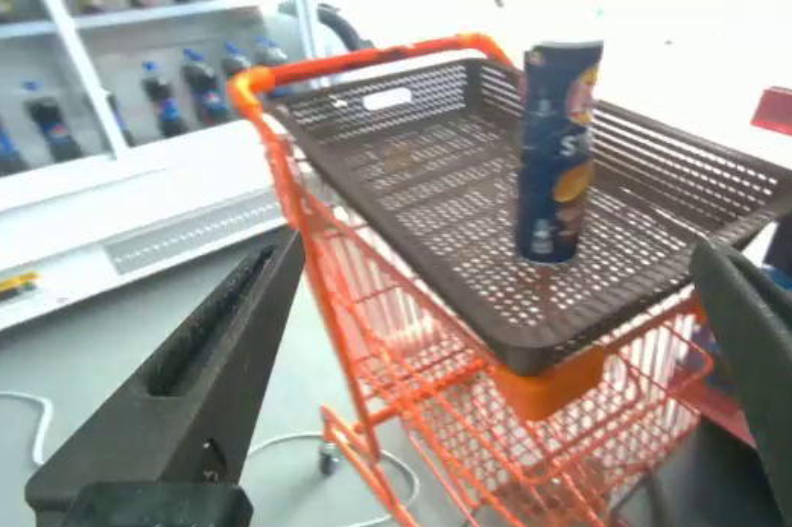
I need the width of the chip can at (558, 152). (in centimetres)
around 5.8 cm
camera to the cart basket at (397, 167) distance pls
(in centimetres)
around 64.6 cm
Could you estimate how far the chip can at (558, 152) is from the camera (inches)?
around 16.3 in
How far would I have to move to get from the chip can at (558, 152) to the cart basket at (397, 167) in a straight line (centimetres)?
around 28.5 cm
